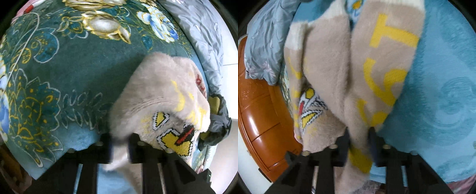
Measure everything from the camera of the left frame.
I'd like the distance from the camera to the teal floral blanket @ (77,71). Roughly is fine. Somewhere near 132 millimetres.
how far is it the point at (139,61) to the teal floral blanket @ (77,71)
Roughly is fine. Estimated: 121 millimetres.
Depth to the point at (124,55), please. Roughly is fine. 161 millimetres or so.
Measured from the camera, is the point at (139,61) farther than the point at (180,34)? nope
